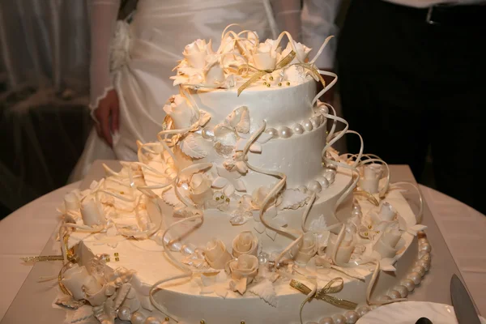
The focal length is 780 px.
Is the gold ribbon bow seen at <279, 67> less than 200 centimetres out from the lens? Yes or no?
Yes
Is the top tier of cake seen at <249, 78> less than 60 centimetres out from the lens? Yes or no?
No
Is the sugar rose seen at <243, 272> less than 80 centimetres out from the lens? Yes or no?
No
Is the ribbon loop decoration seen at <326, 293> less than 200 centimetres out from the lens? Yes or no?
Yes
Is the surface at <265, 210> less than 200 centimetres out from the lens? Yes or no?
Yes
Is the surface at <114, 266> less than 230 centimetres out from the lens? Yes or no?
Yes
